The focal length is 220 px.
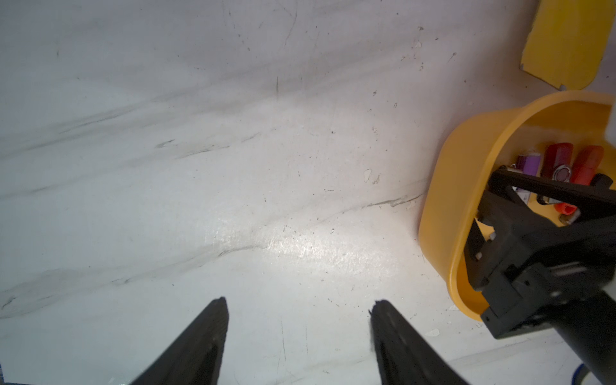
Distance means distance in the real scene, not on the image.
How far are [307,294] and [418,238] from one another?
0.13m

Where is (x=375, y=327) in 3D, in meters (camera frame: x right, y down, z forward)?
(0.031, 0.057, 0.095)

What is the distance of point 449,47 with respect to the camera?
179 millimetres

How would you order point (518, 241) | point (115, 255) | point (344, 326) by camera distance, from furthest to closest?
point (344, 326), point (115, 255), point (518, 241)

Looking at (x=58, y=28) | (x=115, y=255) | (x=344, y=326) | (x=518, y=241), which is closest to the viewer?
(x=518, y=241)

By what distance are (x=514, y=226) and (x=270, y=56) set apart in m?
0.20

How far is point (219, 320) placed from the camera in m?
0.09

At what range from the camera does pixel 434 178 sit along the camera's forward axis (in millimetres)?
197

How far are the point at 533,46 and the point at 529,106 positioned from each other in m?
0.08

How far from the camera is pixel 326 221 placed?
214 mm

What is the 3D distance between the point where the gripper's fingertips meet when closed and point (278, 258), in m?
0.13

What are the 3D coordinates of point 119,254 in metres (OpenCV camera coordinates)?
(-0.179, 0.058, 0.209)

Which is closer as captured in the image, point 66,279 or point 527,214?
point 527,214

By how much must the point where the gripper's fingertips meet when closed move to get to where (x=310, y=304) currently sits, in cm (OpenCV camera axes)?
(0.7, 6.9, 14.4)

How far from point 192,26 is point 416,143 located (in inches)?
8.11

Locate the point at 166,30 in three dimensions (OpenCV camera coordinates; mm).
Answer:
(-104, -113, 163)

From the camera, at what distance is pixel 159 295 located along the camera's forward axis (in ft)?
0.73

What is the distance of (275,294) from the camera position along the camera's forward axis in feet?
0.76

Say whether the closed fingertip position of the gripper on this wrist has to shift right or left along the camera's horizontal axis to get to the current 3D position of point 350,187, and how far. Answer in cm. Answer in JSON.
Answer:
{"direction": "right", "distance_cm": 4.4}

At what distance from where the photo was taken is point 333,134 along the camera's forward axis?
19.2 cm

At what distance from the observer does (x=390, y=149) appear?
0.653 ft

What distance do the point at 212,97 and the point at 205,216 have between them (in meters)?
0.10

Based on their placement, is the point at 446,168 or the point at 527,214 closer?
the point at 527,214

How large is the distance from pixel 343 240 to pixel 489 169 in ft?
0.42

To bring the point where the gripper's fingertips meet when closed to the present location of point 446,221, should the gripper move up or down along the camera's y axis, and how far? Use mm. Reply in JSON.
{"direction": "up", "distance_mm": 27}

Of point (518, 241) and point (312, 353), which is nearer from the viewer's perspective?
point (518, 241)

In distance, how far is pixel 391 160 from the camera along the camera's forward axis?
0.20 metres
